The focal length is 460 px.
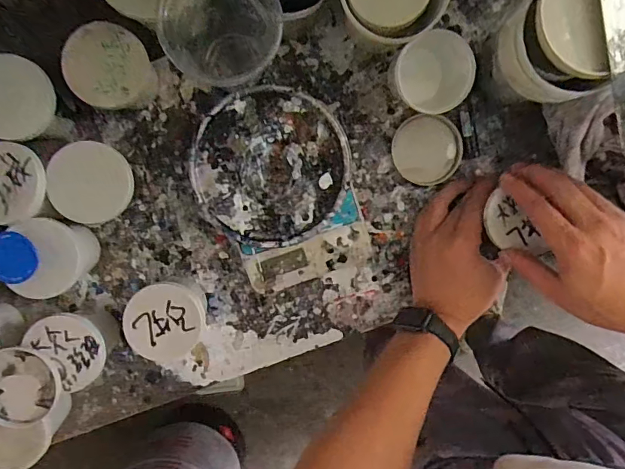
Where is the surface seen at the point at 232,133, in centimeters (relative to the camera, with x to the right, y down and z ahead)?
(-7.7, -9.9, 44.4)

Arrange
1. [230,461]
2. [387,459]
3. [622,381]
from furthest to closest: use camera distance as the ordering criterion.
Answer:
[230,461]
[622,381]
[387,459]

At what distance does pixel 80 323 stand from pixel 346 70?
0.359 m

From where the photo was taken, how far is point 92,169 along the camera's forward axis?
41.1cm

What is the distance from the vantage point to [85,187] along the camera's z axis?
41.5 centimetres

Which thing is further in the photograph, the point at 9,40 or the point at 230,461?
the point at 230,461

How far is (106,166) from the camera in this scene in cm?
41.1

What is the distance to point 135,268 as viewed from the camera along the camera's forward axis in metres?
0.492

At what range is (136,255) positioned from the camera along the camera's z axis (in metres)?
0.489

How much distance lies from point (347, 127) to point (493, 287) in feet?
0.716

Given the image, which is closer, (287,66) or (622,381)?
(287,66)

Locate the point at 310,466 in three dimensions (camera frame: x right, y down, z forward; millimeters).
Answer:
(-1, 173, 340)

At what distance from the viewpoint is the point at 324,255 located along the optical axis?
47.7cm

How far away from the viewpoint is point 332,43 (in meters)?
0.469

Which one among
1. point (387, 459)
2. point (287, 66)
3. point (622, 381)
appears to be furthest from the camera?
point (622, 381)

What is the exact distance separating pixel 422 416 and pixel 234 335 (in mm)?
213

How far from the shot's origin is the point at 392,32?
405mm

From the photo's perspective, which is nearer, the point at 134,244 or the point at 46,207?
the point at 46,207

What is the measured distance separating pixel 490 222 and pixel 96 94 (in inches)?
14.79

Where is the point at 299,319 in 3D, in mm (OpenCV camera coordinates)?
(-14, 93, 500)

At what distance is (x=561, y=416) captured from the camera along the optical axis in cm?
47.4

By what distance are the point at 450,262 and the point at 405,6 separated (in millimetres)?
233

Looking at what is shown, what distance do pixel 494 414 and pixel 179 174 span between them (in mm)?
427
